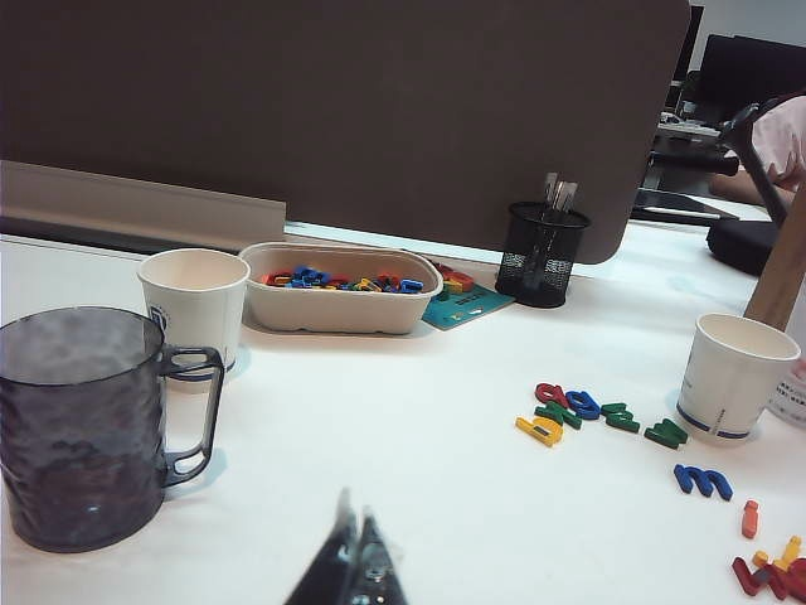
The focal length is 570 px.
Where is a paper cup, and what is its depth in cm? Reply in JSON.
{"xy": [737, 374], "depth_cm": 41.3}
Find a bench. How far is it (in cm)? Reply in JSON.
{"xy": [378, 427], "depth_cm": 40.3}
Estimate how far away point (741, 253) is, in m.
0.882
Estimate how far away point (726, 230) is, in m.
0.906
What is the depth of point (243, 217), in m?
0.695
